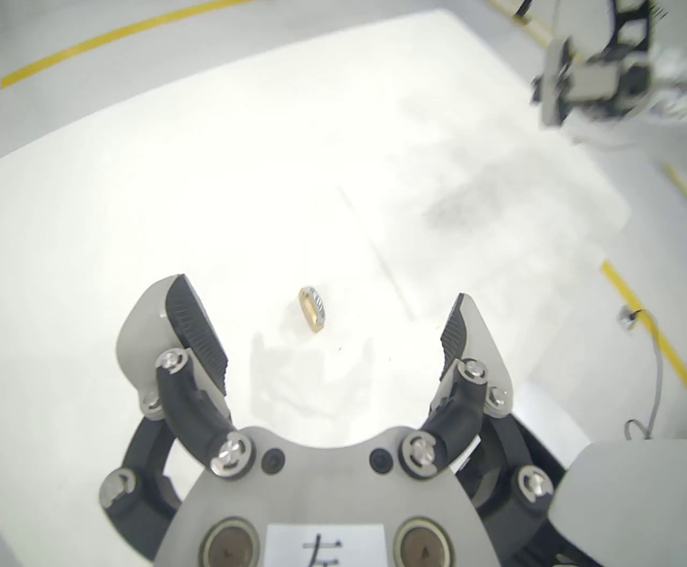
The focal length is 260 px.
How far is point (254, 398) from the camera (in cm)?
25.6
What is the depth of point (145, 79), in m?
1.137
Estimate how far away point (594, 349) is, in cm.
37.0
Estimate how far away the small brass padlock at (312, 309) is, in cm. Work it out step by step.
True size ~ 4.9 cm
Opposite edges: (305, 287), (320, 330)
Size in the image = sqrt((320 - 305)**2 + (330 - 287)**2) = 46 px
Distance = focal length * true size / size in the image = 260 * 4.9 / 46 = 27.7 cm
